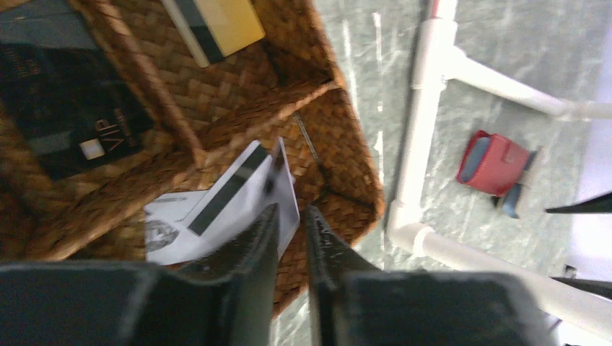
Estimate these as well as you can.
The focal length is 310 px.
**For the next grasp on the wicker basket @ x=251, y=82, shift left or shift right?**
left

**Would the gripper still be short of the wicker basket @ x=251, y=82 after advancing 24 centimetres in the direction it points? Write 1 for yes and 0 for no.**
0

